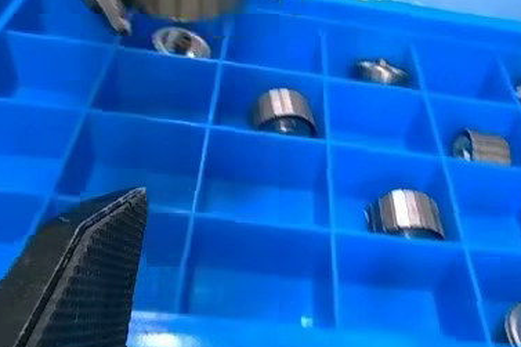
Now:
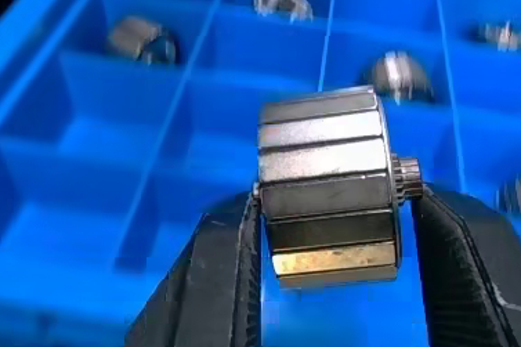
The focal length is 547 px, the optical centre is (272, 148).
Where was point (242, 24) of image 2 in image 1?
[142, 63]
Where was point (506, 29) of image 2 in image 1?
[380, 66]
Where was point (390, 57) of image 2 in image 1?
[274, 93]
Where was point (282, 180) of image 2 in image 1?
moved
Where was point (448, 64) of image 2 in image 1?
[326, 98]
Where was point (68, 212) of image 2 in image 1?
out of view
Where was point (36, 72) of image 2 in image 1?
out of view
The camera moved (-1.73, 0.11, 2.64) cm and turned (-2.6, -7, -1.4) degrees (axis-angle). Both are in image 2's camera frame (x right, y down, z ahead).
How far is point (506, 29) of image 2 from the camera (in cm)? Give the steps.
In image 1: (380, 66)
Lens distortion: small
With the camera's turn undone = (380, 66) rotated by (2.6, 7, 1.4) degrees = (455, 41)
Parallax in x = 455 - 506 = -51 px
Pixels from centre = 455 - 272 = 183 px
Depth = (focal length * move right - pixels from centre * move ahead) / parallax = (547 * (-1.73) - 183 * 2.64) / (-51) = (-946.31 - 483.12) / (-51) = -1429.43 / (-51) = 28.0 cm
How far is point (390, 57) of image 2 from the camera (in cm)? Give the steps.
In image 1: (274, 93)
Lens distortion: small
With the camera's turn undone = (274, 93) rotated by (2.6, 7, 1.4) degrees = (343, 68)
Parallax in x = 343 - 390 = -47 px
Pixels from centre = 343 - 272 = 71 px
Depth = (focal length * move right - pixels from centre * move ahead) / parallax = (547 * (-1.73) - 71 * 2.64) / (-47) = (-946.31 - 187.44) / (-47) = -1133.75 / (-47) = 24.1 cm
